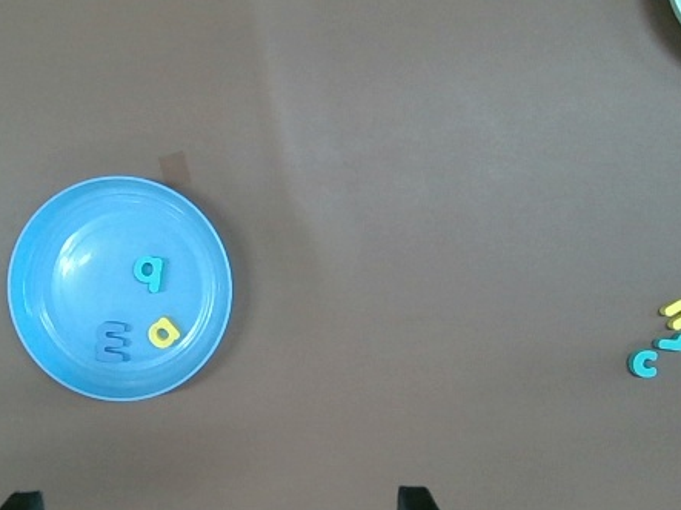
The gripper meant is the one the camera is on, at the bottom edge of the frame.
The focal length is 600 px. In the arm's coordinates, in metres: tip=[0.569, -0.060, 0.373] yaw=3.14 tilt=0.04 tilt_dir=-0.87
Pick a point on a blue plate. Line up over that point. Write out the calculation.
Blue plate: pixel (119, 275)
Going straight down, the gripper lands at: (262, 319)
Offset right in the picture ≈ -0.128 m
Offset up in the picture ≈ 0.043 m
Picture right, in the arm's axes = (cos(yaw), sin(yaw)) = (cos(3.14), sin(3.14)) = (-1.000, 0.002)
Picture up, in the arm's axes = (-sin(yaw), cos(yaw)) = (-0.002, -1.000)
Move = offset right × picture right + offset up × picture up = -0.128 × (-1.000, 0.002) + 0.043 × (-0.002, -1.000) = (0.128, -0.043) m
Target = tip + move = (0.569, -0.060) + (0.128, -0.043) = (0.697, -0.103) m
Length of the move = √(0.128² + (-0.043)²) = 0.135 m
Lined up already (within 0.02 m)? 0.135 ≥ 0.02, so no
